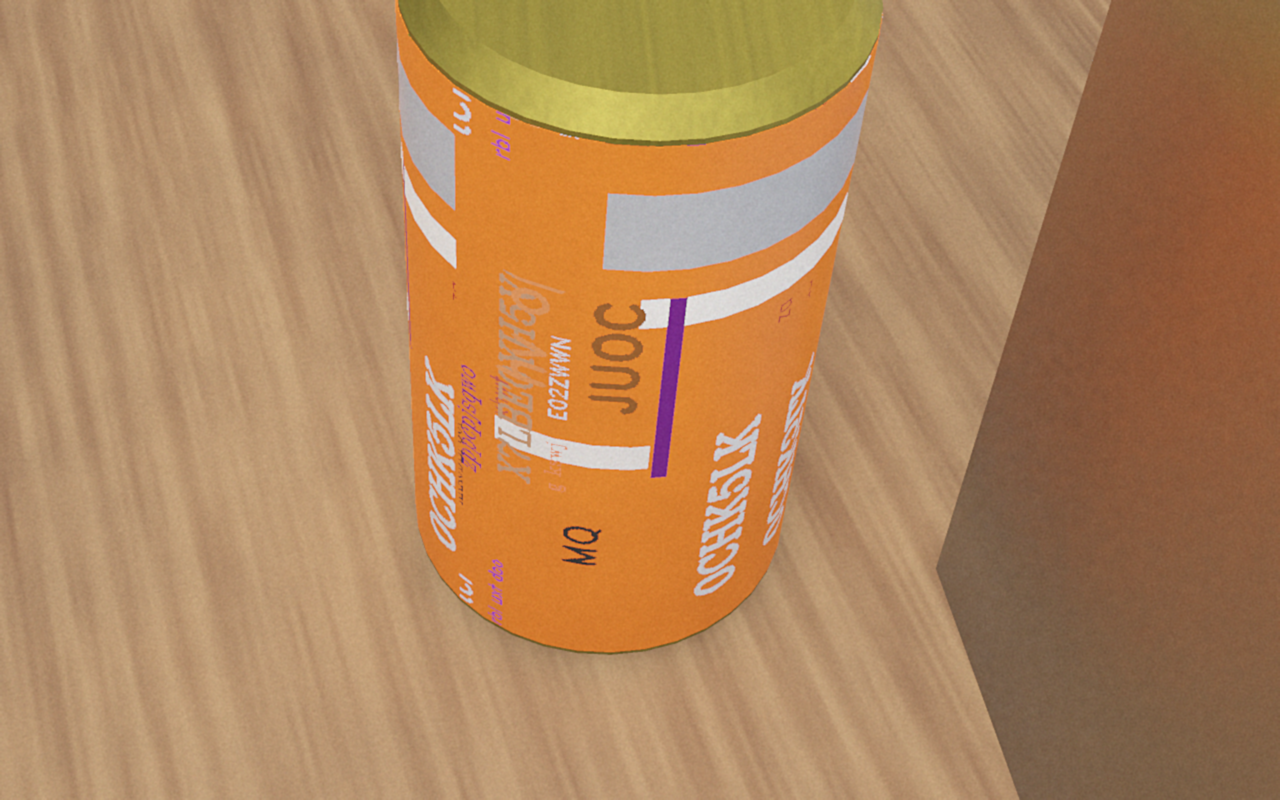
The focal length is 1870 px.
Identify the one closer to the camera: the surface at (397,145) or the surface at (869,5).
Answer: the surface at (869,5)
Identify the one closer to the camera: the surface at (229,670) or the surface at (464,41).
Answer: the surface at (464,41)
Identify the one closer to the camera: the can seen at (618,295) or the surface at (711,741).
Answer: the can seen at (618,295)
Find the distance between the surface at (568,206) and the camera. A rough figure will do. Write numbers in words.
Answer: twenty-four centimetres
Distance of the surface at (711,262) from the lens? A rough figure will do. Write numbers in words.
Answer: twenty-five centimetres
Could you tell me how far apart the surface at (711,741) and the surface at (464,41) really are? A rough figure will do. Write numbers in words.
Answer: thirteen centimetres
